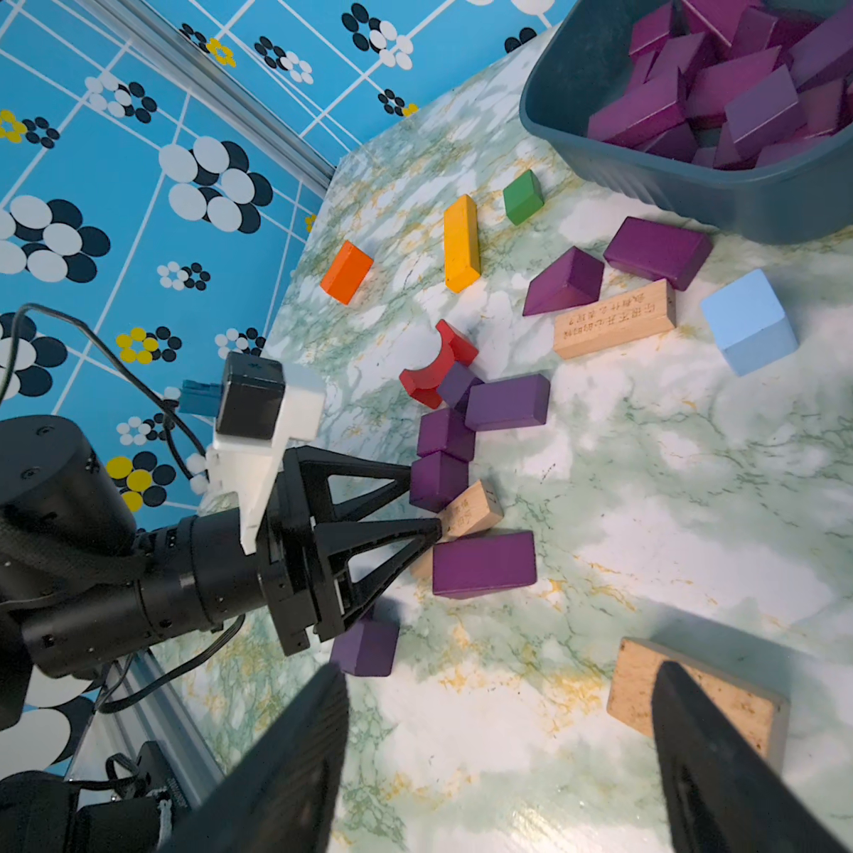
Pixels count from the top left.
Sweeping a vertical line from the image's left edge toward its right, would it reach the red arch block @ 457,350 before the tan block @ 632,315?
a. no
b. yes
b
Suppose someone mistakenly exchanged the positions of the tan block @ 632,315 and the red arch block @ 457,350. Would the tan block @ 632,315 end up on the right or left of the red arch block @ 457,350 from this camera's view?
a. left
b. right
a
